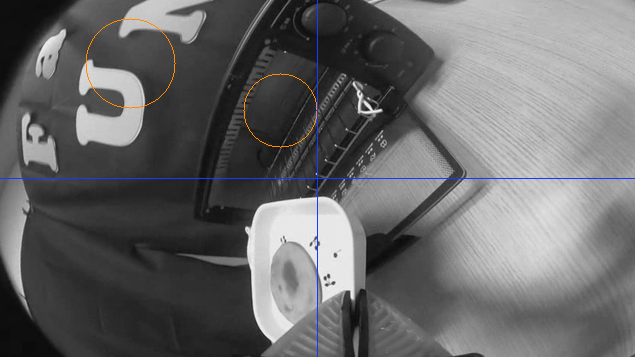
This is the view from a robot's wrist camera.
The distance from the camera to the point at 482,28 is 169 mm.
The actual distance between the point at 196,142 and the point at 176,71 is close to 264 mm.
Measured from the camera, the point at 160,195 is 768 mm away.
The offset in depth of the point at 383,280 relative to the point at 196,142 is -475 mm.
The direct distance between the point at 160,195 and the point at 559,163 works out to 996 mm.
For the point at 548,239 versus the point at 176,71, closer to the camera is the point at 548,239.
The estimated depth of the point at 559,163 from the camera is 106 mm.
